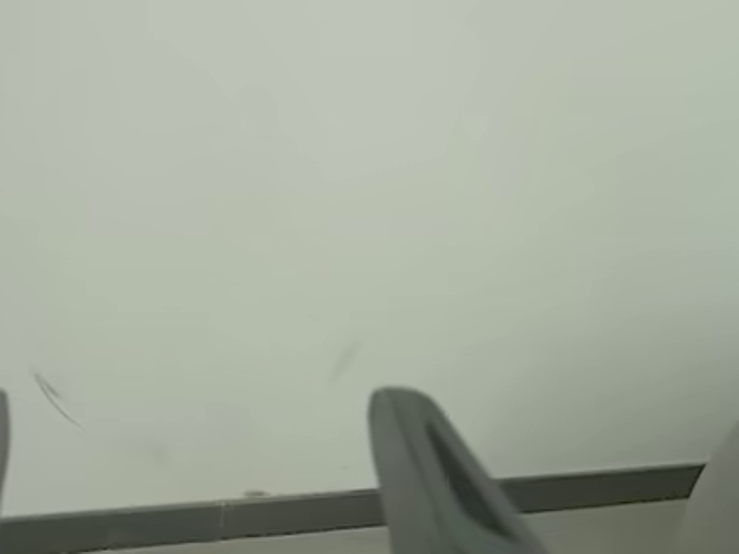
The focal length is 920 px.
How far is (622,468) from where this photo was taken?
103.3cm

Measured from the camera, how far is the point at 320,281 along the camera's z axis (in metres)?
0.804

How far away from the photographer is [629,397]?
0.988 meters

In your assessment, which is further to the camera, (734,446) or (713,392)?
(713,392)

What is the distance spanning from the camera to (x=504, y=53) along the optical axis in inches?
30.14

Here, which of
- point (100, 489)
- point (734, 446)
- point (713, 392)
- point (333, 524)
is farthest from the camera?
point (713, 392)

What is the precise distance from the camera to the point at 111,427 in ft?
2.614

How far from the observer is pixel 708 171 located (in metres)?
0.885

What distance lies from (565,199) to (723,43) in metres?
0.178

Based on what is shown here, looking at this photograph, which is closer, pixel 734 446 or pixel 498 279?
pixel 734 446

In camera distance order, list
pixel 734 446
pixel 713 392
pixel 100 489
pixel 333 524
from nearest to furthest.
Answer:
pixel 734 446, pixel 100 489, pixel 333 524, pixel 713 392

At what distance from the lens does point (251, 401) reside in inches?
32.93

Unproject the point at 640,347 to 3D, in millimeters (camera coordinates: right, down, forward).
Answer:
(262, 71, 961)

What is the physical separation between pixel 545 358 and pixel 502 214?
16.9cm

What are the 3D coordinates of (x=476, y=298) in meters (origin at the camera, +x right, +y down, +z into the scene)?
(0.094, 0.022, 0.866)

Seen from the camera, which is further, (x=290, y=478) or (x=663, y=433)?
(x=663, y=433)

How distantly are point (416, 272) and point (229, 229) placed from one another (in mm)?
178

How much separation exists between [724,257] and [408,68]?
389 mm

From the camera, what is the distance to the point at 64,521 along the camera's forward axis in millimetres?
819

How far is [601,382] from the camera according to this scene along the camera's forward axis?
965mm

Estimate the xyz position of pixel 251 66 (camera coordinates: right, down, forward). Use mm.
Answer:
(-90, -160, 701)

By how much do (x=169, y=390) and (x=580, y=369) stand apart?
16.01 inches

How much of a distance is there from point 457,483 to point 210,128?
649 mm
